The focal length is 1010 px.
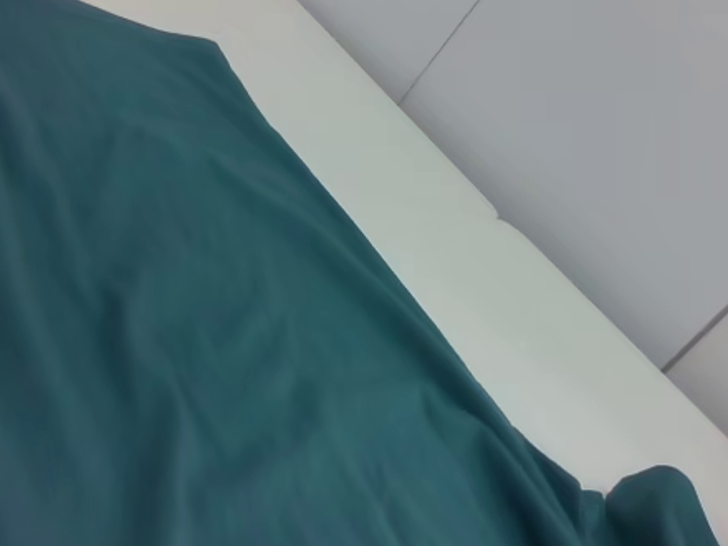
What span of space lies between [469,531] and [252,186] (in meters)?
0.244

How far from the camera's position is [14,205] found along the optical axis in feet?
1.370

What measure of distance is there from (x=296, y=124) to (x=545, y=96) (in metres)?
0.318

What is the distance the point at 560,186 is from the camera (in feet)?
3.194

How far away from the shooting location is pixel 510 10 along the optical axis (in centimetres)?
100.3

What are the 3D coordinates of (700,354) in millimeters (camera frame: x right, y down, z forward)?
(298, 73, 902)

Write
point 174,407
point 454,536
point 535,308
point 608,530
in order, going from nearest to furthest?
point 174,407
point 454,536
point 608,530
point 535,308

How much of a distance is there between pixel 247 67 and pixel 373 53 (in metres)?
0.317

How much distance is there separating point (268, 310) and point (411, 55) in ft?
2.072

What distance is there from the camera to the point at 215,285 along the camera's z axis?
0.474 m

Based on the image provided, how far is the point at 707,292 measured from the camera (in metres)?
0.899

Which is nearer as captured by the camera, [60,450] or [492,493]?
[60,450]

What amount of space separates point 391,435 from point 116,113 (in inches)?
9.36

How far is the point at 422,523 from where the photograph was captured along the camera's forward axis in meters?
0.429

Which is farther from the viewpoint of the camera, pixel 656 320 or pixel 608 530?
pixel 656 320

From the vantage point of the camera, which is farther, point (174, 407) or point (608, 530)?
point (608, 530)

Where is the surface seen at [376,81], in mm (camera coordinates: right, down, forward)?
(13, -206, 1087)

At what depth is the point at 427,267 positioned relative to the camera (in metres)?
0.702

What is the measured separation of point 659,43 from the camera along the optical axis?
3.030ft

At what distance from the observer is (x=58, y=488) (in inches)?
12.12

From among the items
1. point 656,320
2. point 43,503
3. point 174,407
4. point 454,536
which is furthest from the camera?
point 656,320

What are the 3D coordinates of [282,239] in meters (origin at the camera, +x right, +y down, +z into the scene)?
(-0.046, -0.019, 0.567)

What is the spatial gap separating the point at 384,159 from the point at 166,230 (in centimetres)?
38.6
